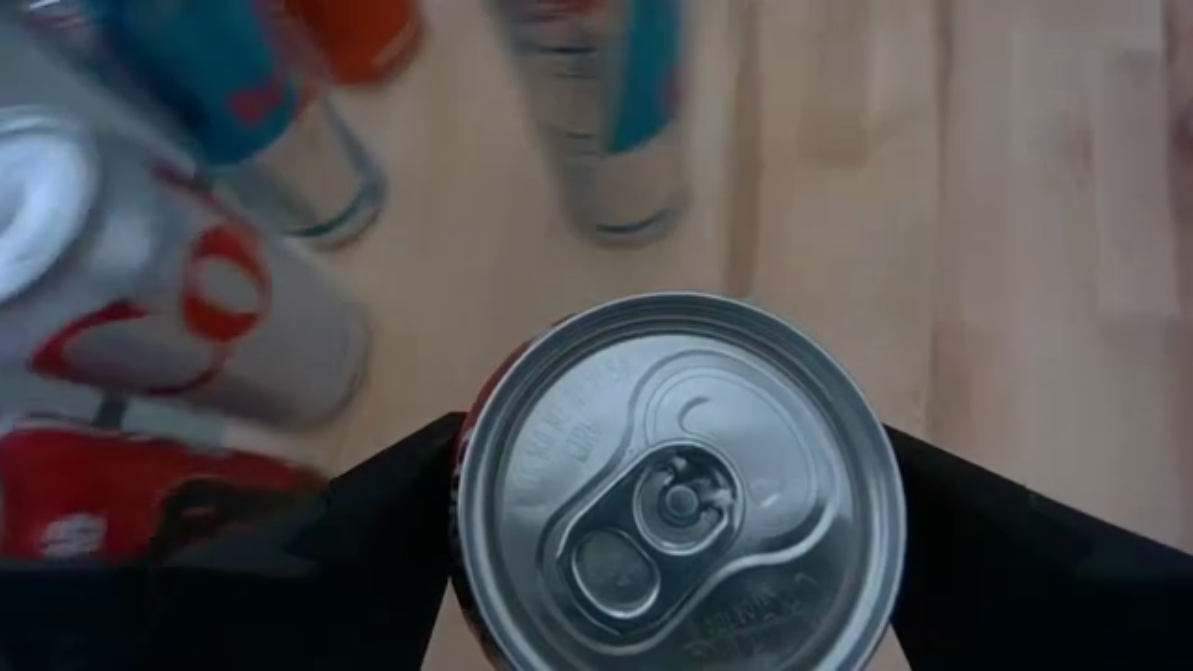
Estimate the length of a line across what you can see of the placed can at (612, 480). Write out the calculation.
Real span ≈ 5.3 cm
Edge pixels: (455, 479), (899, 483)
Apparent span = √((899 - 455)² + (483 - 479)²) = 444 px
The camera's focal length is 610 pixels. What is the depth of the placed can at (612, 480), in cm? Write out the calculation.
Distance from the camera = focal length · real span / apparent span = 610 · 5.3 / 444 = 7.3 cm
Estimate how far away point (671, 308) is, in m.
0.08
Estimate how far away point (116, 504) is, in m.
0.13
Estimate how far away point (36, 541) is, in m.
0.12
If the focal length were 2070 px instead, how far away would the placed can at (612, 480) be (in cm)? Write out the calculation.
Distance from the camera = focal length · real span / apparent span = 2070 · 5.3 / 444 = 24.7 cm
